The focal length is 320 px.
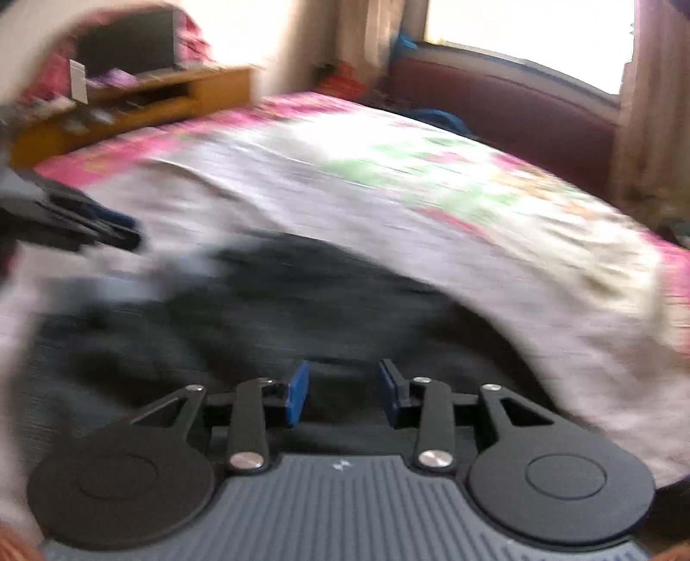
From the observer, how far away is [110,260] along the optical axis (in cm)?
30.7

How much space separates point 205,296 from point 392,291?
176mm

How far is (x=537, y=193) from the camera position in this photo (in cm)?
60.9

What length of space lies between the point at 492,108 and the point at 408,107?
1.792ft

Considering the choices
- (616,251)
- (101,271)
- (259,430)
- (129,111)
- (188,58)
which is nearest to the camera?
(259,430)

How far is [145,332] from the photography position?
0.740 ft

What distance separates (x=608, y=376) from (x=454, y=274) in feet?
0.761

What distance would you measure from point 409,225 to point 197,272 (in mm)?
279

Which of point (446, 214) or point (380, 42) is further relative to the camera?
point (380, 42)

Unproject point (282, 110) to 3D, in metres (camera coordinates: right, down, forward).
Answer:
(-0.204, -0.631, 0.968)

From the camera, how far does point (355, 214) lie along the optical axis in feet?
1.444

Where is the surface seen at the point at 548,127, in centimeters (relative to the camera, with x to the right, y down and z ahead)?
(116.8, -93.1, 135.5)

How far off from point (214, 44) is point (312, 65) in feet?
2.760

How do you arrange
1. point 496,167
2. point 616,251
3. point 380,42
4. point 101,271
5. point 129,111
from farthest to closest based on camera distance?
point 380,42 > point 129,111 > point 496,167 > point 616,251 > point 101,271

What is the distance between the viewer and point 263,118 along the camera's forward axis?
2.960ft

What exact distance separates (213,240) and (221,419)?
1.085 ft

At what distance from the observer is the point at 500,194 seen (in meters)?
0.561

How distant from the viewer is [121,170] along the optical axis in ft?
1.845

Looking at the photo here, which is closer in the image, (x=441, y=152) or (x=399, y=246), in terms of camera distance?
(x=399, y=246)

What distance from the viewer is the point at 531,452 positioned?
5.3 cm

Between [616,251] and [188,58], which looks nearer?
[616,251]

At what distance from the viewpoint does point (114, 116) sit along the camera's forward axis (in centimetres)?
97.1

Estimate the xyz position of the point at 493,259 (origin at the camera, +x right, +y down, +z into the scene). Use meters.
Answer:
(0.203, -0.045, 0.392)
